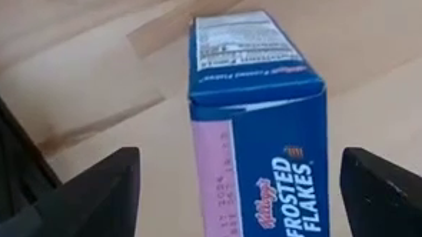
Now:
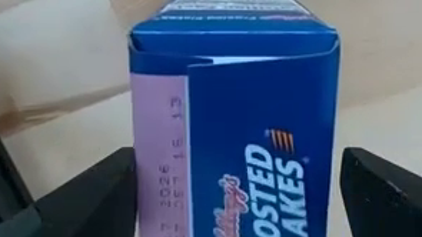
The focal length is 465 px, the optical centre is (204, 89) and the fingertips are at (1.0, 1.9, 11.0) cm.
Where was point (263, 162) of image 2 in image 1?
[284, 167]
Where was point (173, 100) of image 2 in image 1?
[222, 136]
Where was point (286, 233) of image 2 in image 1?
[303, 210]
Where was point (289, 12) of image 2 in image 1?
[288, 61]
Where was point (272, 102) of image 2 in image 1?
[287, 128]
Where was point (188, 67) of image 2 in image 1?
[230, 115]
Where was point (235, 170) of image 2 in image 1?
[266, 174]
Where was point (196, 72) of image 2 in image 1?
[236, 117]
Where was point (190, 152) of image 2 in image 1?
[236, 166]
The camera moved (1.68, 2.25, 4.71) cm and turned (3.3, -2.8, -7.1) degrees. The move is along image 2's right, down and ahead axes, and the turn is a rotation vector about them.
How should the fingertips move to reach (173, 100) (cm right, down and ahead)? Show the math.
Match in image 1: (222, 136)
Lens distortion: small
Corrected for the turn = (222, 136) rotated by (-3.3, 2.8, 7.1) degrees = (237, 167)
Disparity in y = 167 - 100 = 67 px
Pixels from centre = 167 - 89 = 78 px
Depth = (focal length · move down - pixels from centre · move ahead) / disparity = (465 · 2.25 - 78 · 4.71) / 67 = (1046.25 - 367.38) / 67 = 678.87 / 67 = 10.1 cm
Right of the camera = (x - centre x) · depth / focal length = (173 - 204) · 10.1 / 465 = -0.7 cm
Down from the camera = (y - centre y) · depth / focal length = (100 - 89) · 10.1 / 465 = 0.2 cm
From the fingertips = (right, down, depth) - fingertips = (-0.7, 0.2, 10.1) - (1.0, 1.9, 11.0) = (-1.7, -1.7, -0.9) cm
If I closed now, would that point be between the fingertips? no
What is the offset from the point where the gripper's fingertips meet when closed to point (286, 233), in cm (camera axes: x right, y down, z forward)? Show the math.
Match in image 1: (303, 210)
Lens distortion: small
Corrected for the turn = (303, 210) rotated by (-3.3, 2.8, 7.1) degrees = (311, 254)
Disparity in x = 311 - 286 = 25 px
Pixels from centre = 311 - 204 = 107 px
Depth = (focal length · move right - pixels from centre · move ahead) / disparity = (465 · 1.68 - 107 · 4.71) / 25 = (781.2 - 503.97) / 25 = 277.23 / 25 = 11.1 cm
Right of the camera = (x - centre x) · depth / focal length = (286 - 204) · 11.1 / 465 = 2.0 cm
Down from the camera = (y - centre y) · depth / focal length = (233 - 89) · 11.1 / 465 = 3.4 cm
From the fingertips = (right, down, depth) - fingertips = (2.0, 3.4, 11.1) - (1.0, 1.9, 11.0) = (1.0, 1.5, 0.1) cm
If I closed now, would that point be between the fingertips? maybe
